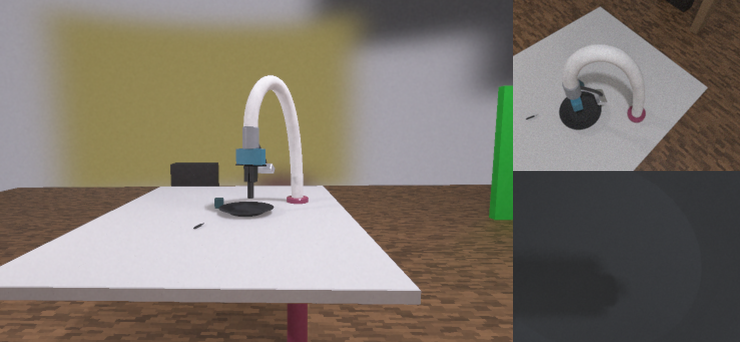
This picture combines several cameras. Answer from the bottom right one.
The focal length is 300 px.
Depth-wise, the point at column 625, row 322 or the point at column 606, row 173: which comes first?
The point at column 606, row 173.
How far does the plate at column 585, row 235 lie from the point of view of this shot?
15.2 centimetres.
Pick the nearer of the point at column 646, row 209 and the point at column 683, row 338.
The point at column 646, row 209.
How far are the point at column 683, row 338 and the plate at column 585, row 235 from each other?
8.2 centimetres.
The point at column 606, row 173 is how far from the point at column 625, row 322?
8.4 centimetres.
